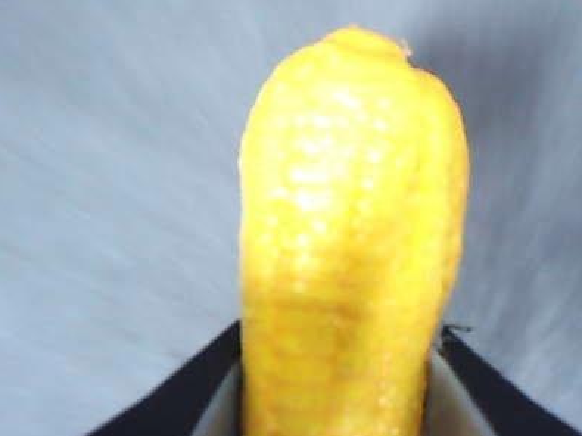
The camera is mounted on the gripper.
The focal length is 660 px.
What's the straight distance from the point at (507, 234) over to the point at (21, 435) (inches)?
about 5.9 in

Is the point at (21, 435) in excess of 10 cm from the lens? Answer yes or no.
yes

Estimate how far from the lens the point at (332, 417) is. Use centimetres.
about 10.3 cm

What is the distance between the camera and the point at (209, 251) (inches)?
about 7.6 in

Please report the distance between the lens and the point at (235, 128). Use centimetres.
about 19.1 cm

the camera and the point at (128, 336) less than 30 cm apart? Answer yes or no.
yes

